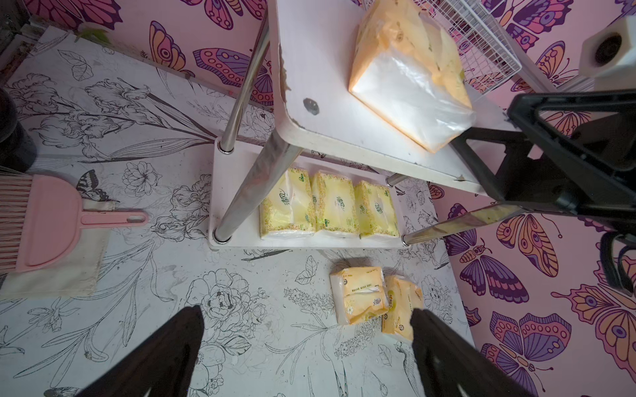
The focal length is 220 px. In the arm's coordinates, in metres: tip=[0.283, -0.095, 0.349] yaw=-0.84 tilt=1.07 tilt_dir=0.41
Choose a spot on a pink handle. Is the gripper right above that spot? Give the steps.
Pink handle: pixel (93, 219)
Where the gripper would land: (200, 328)
Offset right in the picture ≈ -0.178 m
Offset up in the picture ≈ 0.131 m
Picture right, in the arm's axes = (cos(yaw), sin(yaw)) = (cos(-0.84), sin(-0.84)) = (0.667, -0.745)
Picture up, in the arm's axes = (-sin(yaw), cos(yaw)) = (0.745, 0.667)
Move = offset right * picture right + offset up * picture up = -0.178 * (0.667, -0.745) + 0.131 * (0.745, 0.667) = (-0.021, 0.220) m
New position = tip + move = (0.283, -0.095) + (-0.021, 0.220) = (0.262, 0.125) m
Distance to move = sqrt((-0.021)^2 + 0.220^2) = 0.221 m
Lined up (within 0.02 m)? 0.221 >= 0.02, so no
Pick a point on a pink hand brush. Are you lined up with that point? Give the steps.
Pink hand brush: pixel (43, 217)
Where the gripper would land: (200, 328)
Offset right in the picture ≈ -0.227 m
Offset up in the picture ≈ 0.121 m
Picture right, in the arm's axes = (cos(yaw), sin(yaw)) = (cos(-0.84), sin(-0.84)) = (0.667, -0.745)
Picture up, in the arm's axes = (-sin(yaw), cos(yaw)) = (0.745, 0.667)
Move = offset right * picture right + offset up * picture up = -0.227 * (0.667, -0.745) + 0.121 * (0.745, 0.667) = (-0.061, 0.250) m
New position = tip + move = (0.283, -0.095) + (-0.061, 0.250) = (0.222, 0.155) m
Distance to move = sqrt((-0.061)^2 + 0.250^2) = 0.257 m
Lined up (within 0.02 m)? 0.257 >= 0.02, so no
